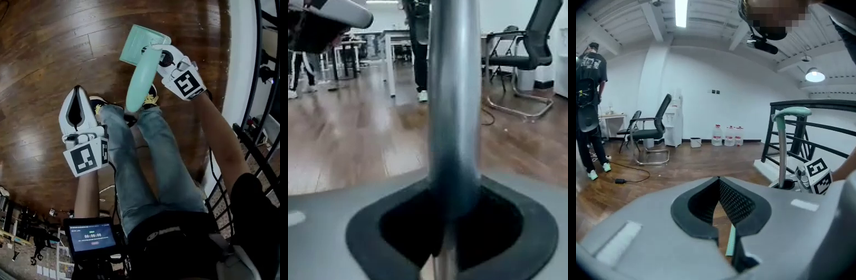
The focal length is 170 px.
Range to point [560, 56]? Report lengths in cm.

117

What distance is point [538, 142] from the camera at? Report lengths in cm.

84

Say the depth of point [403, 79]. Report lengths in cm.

266

